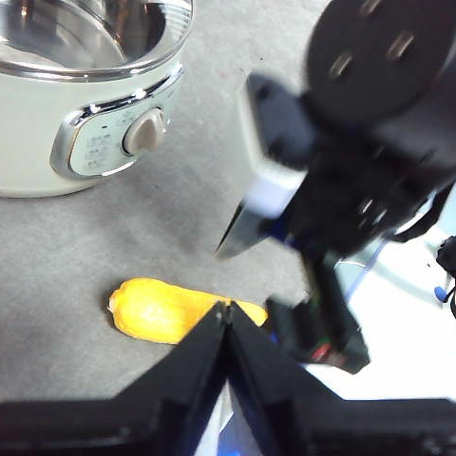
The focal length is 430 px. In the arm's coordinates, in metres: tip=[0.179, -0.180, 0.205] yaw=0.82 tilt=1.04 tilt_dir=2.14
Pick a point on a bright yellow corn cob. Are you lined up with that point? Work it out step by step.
Bright yellow corn cob: pixel (162, 312)
Spot straight below the gripper: (104, 439)
Error right in the image ≈ 0.023 m
Error up in the image ≈ 0.080 m
Image right, in the arm's axes = (cos(yaw), sin(yaw)) = (cos(0.82), sin(0.82)) = (0.682, 0.731)
Image up, in the arm's axes = (-sin(yaw), cos(yaw)) = (-0.731, 0.682)
Move = error right * image right + error up * image up = 0.023 * (0.682, 0.731) + 0.080 * (-0.731, 0.682) = (-0.043, 0.071) m
New position = tip + move = (0.179, -0.180) + (-0.043, 0.071) = (0.136, -0.109) m
Distance to move = sqrt((-0.043)^2 + 0.071^2) = 0.083 m
Lined up (within 0.02 m)? 0.083 >= 0.02, so no
